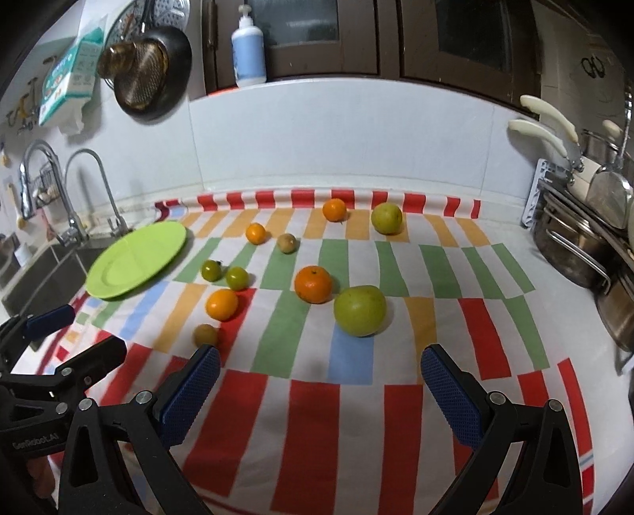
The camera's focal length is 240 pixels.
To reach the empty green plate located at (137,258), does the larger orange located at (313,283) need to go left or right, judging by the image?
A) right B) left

B)

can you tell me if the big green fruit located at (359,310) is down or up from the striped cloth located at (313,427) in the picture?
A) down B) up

B)

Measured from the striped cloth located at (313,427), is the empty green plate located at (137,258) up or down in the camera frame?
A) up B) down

A)

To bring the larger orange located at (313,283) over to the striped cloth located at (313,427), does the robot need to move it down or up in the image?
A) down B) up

A)

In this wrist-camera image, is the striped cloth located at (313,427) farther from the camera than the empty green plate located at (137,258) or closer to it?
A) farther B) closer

B)

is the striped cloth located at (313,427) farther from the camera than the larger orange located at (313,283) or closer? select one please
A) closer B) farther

A)

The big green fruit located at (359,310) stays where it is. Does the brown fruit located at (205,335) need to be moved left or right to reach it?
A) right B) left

A)

